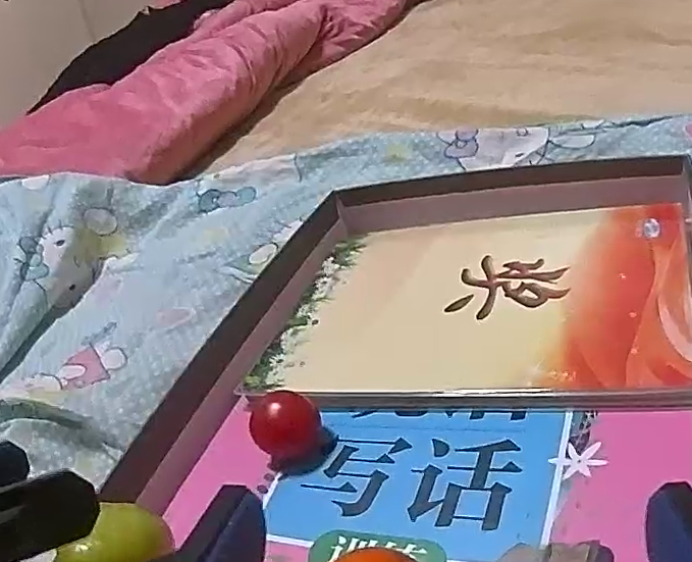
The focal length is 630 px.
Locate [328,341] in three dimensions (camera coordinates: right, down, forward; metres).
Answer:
(-0.009, 0.029, 0.303)

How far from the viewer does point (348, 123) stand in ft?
2.050

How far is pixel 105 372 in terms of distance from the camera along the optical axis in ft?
1.181

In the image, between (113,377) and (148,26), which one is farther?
(148,26)

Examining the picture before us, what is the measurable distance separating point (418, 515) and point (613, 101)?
16.25 inches

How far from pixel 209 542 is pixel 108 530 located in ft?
0.443

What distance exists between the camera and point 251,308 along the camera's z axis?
13.10 inches

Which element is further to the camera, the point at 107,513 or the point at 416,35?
the point at 416,35

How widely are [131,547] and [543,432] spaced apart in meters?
0.157

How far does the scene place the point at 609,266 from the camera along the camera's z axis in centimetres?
27.3

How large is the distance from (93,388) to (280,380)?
134mm

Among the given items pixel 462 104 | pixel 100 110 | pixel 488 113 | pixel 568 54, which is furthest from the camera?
pixel 100 110

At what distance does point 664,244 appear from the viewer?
273 mm

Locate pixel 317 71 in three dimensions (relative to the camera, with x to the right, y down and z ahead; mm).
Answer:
(-53, -326, 944)

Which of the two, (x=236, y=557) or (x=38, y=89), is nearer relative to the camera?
(x=236, y=557)

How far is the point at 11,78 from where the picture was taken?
2329 millimetres

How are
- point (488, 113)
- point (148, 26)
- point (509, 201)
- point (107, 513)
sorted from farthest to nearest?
1. point (148, 26)
2. point (488, 113)
3. point (509, 201)
4. point (107, 513)

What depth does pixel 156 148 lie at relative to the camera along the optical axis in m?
0.631

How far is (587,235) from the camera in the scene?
0.991 feet

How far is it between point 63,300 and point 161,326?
16.2cm

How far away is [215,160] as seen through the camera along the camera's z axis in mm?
703

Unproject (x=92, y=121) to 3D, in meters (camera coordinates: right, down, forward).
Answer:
(-0.305, -0.188, 0.683)

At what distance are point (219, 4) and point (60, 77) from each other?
473 mm
